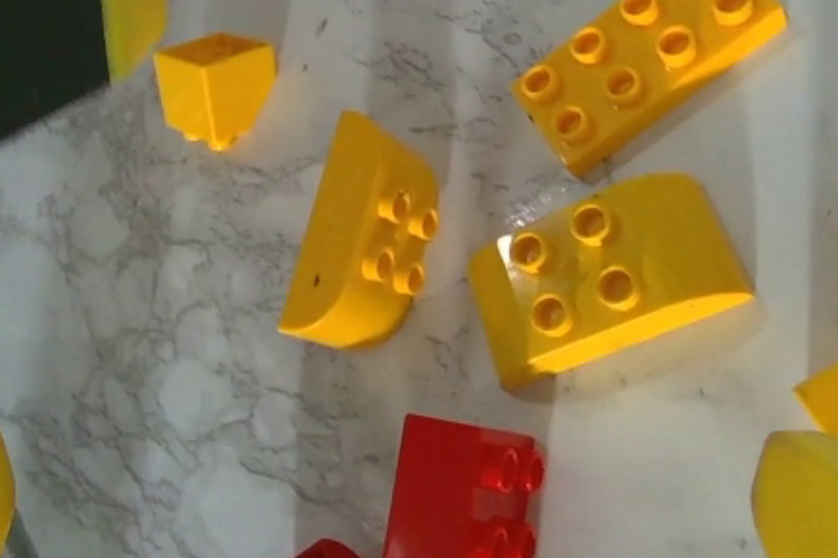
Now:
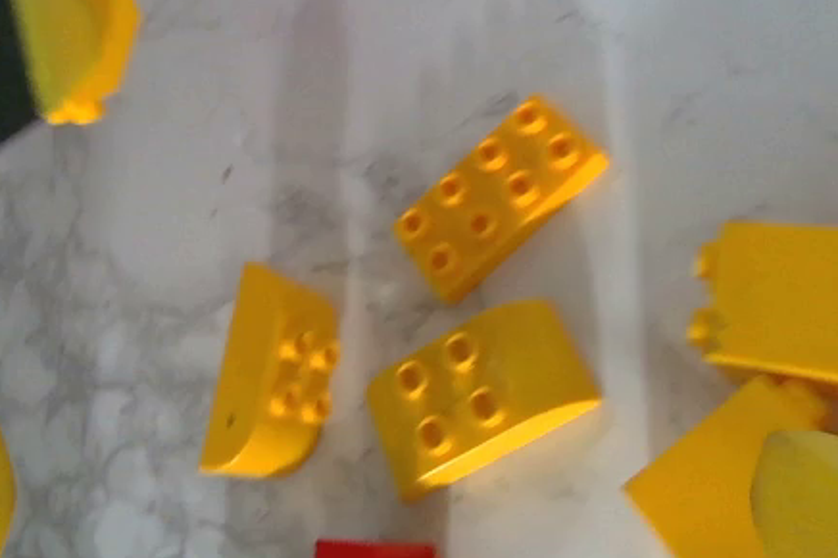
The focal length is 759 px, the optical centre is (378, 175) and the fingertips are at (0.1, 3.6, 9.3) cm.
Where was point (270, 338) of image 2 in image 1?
[367, 195]
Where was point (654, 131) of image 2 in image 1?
out of view
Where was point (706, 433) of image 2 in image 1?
out of view
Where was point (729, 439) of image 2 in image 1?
out of view
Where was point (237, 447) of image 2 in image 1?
[322, 309]
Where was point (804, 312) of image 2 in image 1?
out of view
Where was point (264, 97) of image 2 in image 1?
out of view
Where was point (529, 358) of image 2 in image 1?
[670, 239]
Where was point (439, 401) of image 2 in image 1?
[559, 277]
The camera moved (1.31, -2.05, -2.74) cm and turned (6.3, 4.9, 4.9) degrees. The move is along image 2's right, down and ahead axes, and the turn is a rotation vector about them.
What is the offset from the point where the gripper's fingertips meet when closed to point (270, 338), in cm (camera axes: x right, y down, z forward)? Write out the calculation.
In image 1: (367, 195)
Lens distortion: small
Corrected for the turn = (367, 195) rotated by (-6.3, -4.9, -4.9) degrees = (307, 283)
Parallax in y = 283 - 338 = -55 px
Pixels from centre = 283 - 175 = 108 px
Depth = (focal length × move down - pixels from centre × move ahead) / parallax = (759 × (-2.05) - 108 × (-2.74)) / (-55) = (-1555.95 - (-295.92)) / (-55) = -1260.03 / (-55) = 22.9 cm
Right of the camera = (x - centre x) × depth / focal length = (270 - 378) × 22.9 / 759 = -3.3 cm
Down from the camera = (y - centre y) × depth / focal length = (338 - 175) × 22.9 / 759 = 4.9 cm
Offset = (right, down, depth) - fingertips = (-3.3, 4.9, 22.9) - (0.1, 3.6, 9.3) = (-3.4, 1.3, 13.6) cm
If I closed now, would that point be between the fingertips? no
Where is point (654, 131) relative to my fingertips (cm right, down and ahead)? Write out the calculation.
In image 1: out of view, so can't triangulate
Estimated depth ≈ 22.1 cm
Right of the camera = (x - centre x) × depth / focal length = (654 - 378) × 22.1 / 759 = 8.0 cm
Down from the camera = (y - centre y) × depth / focal length = (131 - 175) × 22.1 / 759 = -1.3 cm
Offset = (right, down, depth) - fingertips = (8.0, -1.3, 22.1) - (0.1, 3.6, 9.3) = (7.9, -4.9, 12.8) cm
If I closed now, would that point be between the fingertips? no
